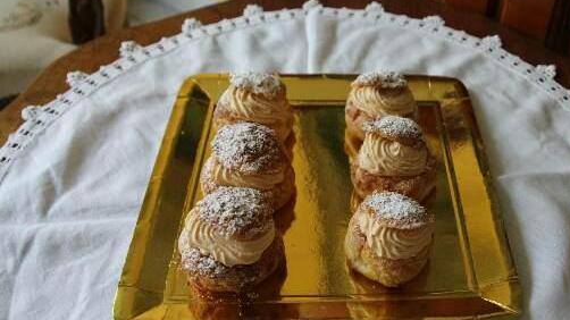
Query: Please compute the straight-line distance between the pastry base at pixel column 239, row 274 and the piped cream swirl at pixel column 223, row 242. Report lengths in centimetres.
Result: 2.2 cm
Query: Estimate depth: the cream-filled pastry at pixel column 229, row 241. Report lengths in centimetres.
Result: 61.8 cm
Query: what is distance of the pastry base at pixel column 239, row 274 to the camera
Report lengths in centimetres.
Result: 62.2 cm
